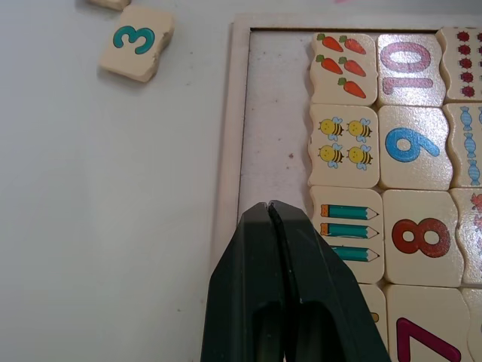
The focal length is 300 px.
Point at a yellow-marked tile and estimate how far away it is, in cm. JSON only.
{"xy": [422, 252], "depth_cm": 10.9}
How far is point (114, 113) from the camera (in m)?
0.135
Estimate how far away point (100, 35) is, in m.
0.147
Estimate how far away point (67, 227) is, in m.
0.123
